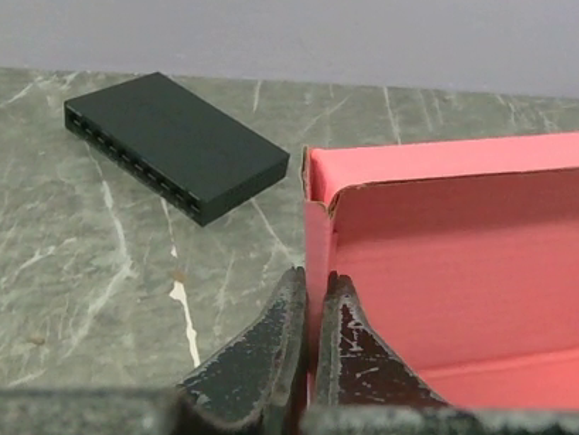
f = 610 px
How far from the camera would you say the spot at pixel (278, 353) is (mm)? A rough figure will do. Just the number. 94
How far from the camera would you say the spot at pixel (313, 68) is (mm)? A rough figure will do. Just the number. 671
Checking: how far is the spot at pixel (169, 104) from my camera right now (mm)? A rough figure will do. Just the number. 538
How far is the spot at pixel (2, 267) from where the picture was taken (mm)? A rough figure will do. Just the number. 404
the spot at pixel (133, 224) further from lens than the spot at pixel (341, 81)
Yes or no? no
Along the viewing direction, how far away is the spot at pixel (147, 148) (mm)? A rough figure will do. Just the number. 486
